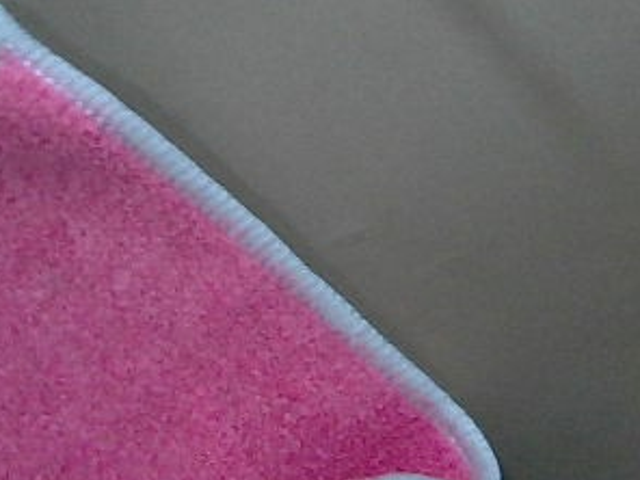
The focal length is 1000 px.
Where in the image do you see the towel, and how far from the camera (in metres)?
(48, 375), 0.216 metres

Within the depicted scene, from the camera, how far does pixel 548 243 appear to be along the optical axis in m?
0.217

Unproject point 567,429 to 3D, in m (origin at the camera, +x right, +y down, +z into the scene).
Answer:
(0.055, 0.042, 0.232)

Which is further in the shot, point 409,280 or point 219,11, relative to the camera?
point 409,280

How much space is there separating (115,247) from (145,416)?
0.128 ft

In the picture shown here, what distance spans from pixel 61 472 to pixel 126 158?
0.073 m

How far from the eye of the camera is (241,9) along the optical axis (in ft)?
0.643

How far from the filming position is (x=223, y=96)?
20.2cm

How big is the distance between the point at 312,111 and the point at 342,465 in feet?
0.264

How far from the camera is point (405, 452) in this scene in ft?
0.750

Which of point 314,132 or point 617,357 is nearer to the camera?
point 314,132

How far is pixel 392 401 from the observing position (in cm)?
22.4

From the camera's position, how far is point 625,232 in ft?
0.714

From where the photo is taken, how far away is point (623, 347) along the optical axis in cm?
22.6

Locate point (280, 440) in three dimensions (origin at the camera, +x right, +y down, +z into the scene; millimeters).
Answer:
(-9, 44, 226)

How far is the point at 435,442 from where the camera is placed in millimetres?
228

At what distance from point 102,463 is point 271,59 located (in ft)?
0.317
